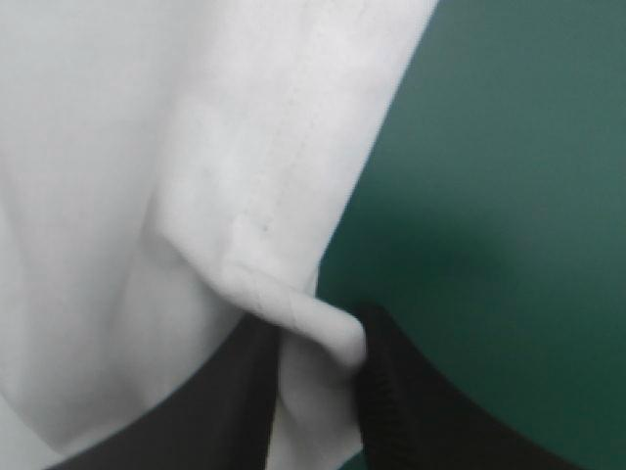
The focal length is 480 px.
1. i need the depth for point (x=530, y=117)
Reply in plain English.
4.2 inches or so.
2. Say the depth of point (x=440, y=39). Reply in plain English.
Looks like 4.0 inches.
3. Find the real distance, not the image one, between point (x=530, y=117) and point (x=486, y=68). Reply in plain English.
It comes to 0.6 inches.
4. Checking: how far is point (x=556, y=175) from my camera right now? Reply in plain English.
Maybe 4.4 inches.
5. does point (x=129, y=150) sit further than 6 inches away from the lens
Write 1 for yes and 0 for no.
0
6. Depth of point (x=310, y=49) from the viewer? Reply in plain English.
About 4.0 inches from the camera.
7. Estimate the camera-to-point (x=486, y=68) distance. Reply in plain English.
Estimated at 4.1 inches.
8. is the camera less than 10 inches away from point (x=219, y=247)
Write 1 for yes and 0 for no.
1
